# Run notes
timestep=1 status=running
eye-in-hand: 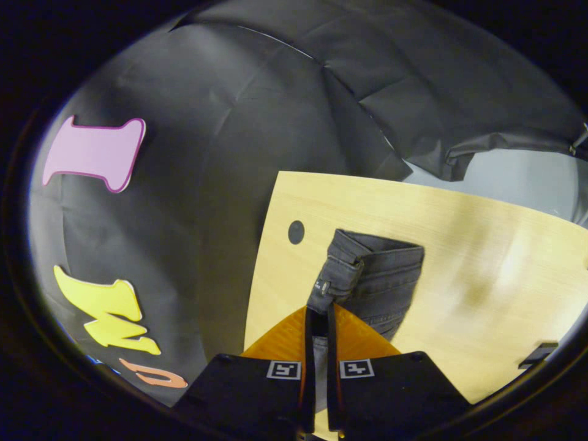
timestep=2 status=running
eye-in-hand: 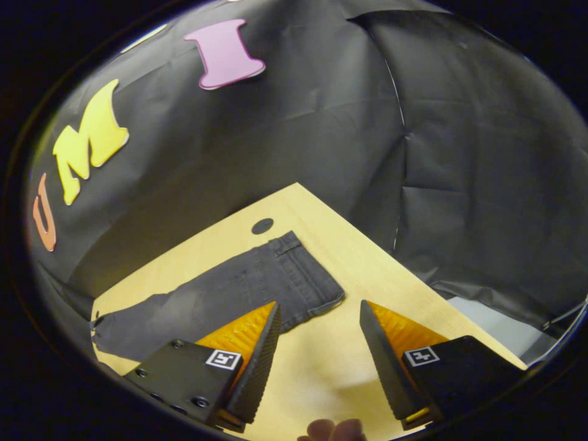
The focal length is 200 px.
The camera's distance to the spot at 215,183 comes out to 47.8 cm.
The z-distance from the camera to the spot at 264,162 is 50.5 cm.
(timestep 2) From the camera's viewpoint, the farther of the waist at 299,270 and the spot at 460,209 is the spot at 460,209.
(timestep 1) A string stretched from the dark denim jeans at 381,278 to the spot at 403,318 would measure 12.5 cm.
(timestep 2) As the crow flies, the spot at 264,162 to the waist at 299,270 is 36.6 cm.
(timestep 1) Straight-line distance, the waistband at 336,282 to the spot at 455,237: 18.0 cm.
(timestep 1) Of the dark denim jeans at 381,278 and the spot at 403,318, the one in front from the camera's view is the dark denim jeans at 381,278.
